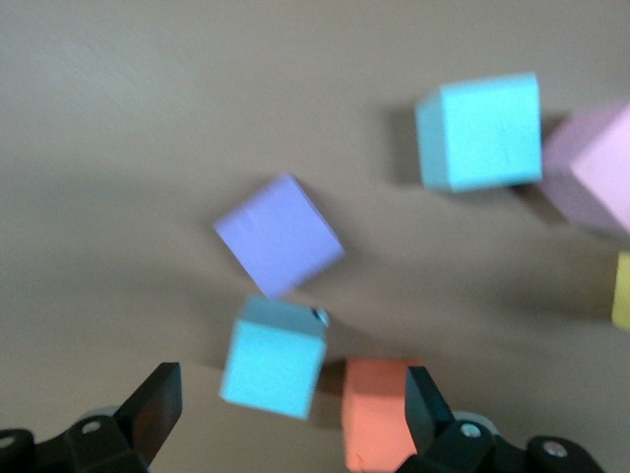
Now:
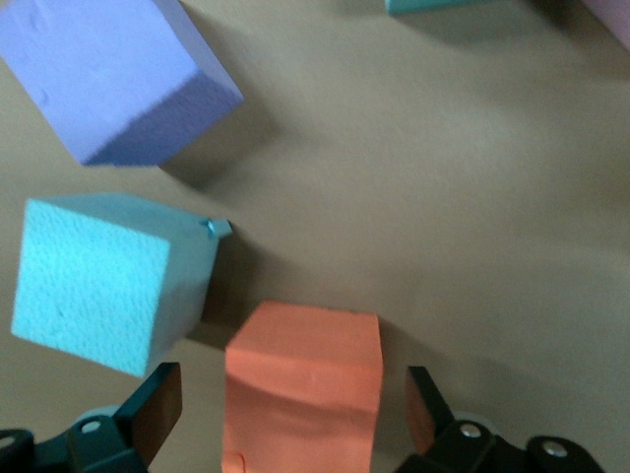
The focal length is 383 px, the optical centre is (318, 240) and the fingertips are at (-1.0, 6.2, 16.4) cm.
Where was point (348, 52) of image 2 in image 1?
[403, 210]
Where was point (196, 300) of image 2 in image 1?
[320, 365]
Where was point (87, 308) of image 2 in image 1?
[269, 381]
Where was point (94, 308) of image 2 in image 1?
[274, 380]
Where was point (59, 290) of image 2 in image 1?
[254, 371]
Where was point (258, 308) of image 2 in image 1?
[351, 364]
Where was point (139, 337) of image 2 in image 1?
[299, 393]
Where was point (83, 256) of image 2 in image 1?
[267, 350]
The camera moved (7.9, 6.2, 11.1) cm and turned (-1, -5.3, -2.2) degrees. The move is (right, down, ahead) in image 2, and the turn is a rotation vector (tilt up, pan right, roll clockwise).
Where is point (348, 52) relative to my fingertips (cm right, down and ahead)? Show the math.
Same point in image 1: (403, 210)
Lens distortion: small
With the camera's turn undone = (403, 210) rotated by (1, 5.3, 2.2) degrees = (442, 206)
Parallax in y = 206 - 52 = 154 px
Pixels from centre = 206 - 240 = -34 px
Depth = (focal length * move down - pixels from centre * move ahead) / parallax = (383 * 6.2 - (-34) * 11.1) / 154 = (2374.6 - (-377.4)) / 154 = 2752 / 154 = 17.9 cm
Right of the camera = (x - centre x) * depth / focal length = (348 - 318) * 17.9 / 383 = 1.4 cm
Down from the camera = (y - centre y) * depth / focal length = (52 - 240) * 17.9 / 383 = -8.8 cm
From the fingertips = (right, down, depth) - fingertips = (1.4, -8.8, 17.9) - (-1.0, 6.2, 16.4) = (2.4, -15.0, 1.5) cm
Would the fingertips close on that exact spot? no
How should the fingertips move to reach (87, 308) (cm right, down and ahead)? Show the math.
Same point in image 1: (269, 381)
Lens distortion: small
With the camera's turn undone = (269, 381) rotated by (1, 5.3, 2.2) degrees = (300, 371)
Parallax in x = 300 - 87 = 213 px
Pixels from centre = 300 - 318 = -18 px
Depth = (focal length * move right - pixels from centre * move ahead) / parallax = (383 * 7.9 - (-18) * 11.1) / 213 = (3025.7 - (-199.8)) / 213 = 3225.5 / 213 = 15.1 cm
Right of the camera = (x - centre x) * depth / focal length = (87 - 318) * 15.1 / 383 = -9.1 cm
Down from the camera = (y - centre y) * depth / focal length = (308 - 240) * 15.1 / 383 = 2.7 cm
From the fingertips = (right, down, depth) - fingertips = (-9.1, 2.7, 15.1) - (-1.0, 6.2, 16.4) = (-8.1, -3.5, -1.3) cm
Would the fingertips close on that exact spot? no
